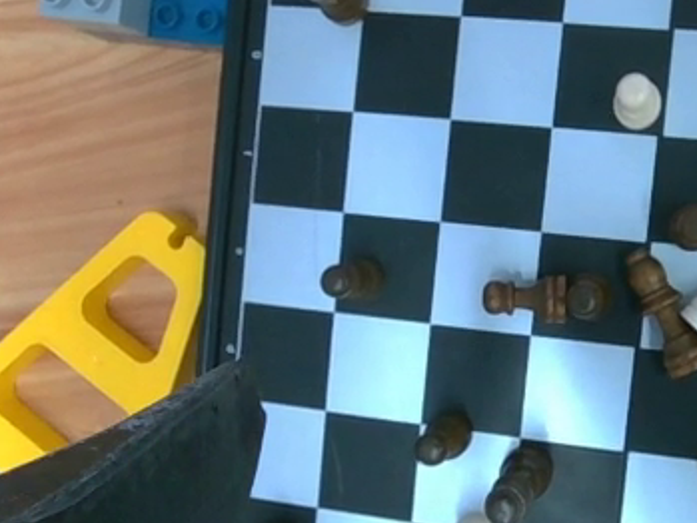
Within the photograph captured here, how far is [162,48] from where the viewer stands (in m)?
0.360

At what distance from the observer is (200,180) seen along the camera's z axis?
35.5cm

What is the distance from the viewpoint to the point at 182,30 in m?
0.336

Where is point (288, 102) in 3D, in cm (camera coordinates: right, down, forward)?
(-2.0, -5.7, 32.1)

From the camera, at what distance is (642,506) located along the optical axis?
277 millimetres

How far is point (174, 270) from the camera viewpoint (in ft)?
1.123

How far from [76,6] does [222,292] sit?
0.366 feet

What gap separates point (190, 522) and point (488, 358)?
18.8 cm

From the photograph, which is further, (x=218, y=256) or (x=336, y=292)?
(x=218, y=256)

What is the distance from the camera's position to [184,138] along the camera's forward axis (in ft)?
1.172

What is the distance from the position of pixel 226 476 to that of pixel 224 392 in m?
0.013

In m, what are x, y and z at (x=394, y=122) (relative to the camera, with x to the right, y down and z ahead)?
(0.017, -0.049, 0.307)

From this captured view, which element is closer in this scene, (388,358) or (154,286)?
(388,358)

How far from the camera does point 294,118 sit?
1.049 feet

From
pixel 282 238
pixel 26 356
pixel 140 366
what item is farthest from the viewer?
pixel 26 356

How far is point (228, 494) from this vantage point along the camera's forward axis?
136mm

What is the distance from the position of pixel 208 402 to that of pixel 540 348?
0.182 metres

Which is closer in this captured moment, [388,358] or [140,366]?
[388,358]

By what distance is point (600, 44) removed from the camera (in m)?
0.281

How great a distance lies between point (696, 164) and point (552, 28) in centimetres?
6.7

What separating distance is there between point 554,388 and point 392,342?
0.194 ft

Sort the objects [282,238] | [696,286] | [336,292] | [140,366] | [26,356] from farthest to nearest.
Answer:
[26,356] > [140,366] > [282,238] > [336,292] > [696,286]

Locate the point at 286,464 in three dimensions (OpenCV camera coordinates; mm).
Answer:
(-21, 74, 322)
